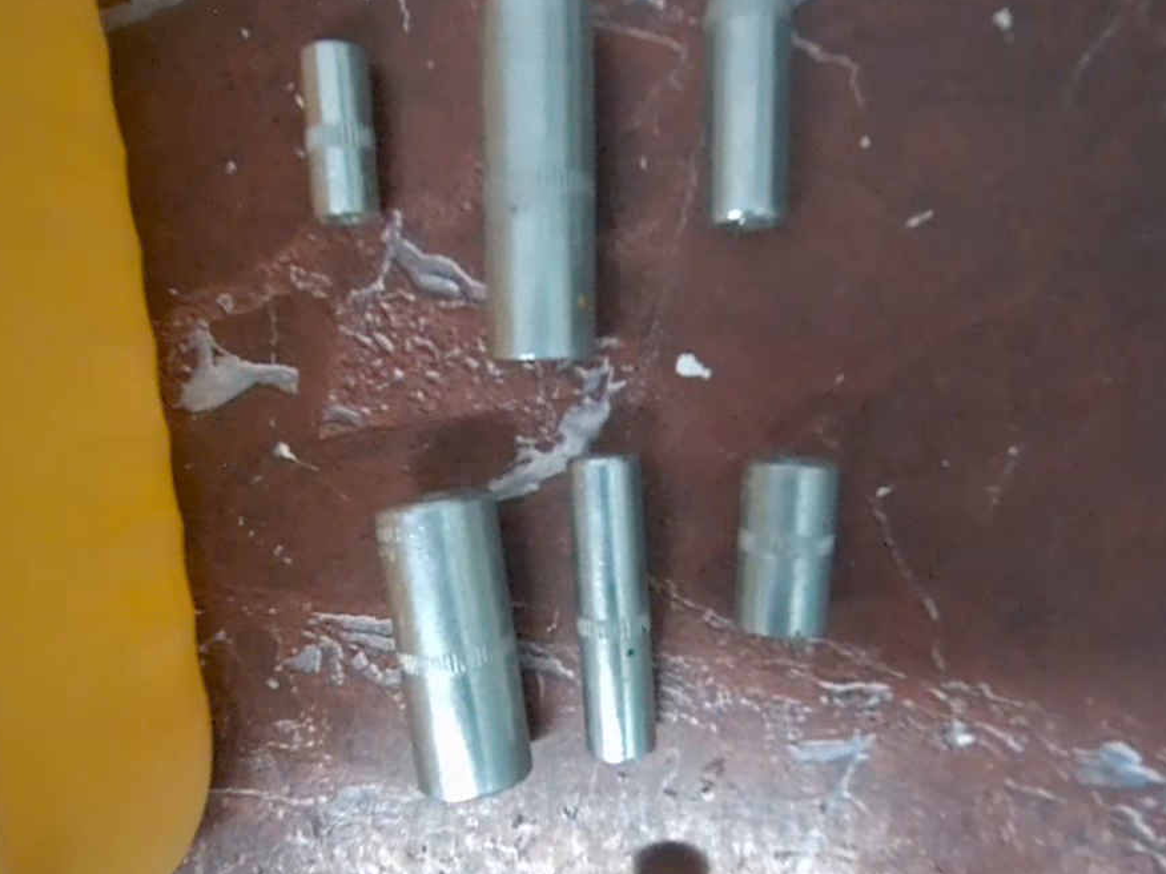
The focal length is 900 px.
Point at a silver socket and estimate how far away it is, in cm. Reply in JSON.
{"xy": [439, 538], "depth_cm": 14.2}
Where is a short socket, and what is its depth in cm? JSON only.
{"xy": [785, 522], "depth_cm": 13.2}
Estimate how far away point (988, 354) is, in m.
0.13
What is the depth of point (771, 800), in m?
0.15
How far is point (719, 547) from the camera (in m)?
0.15
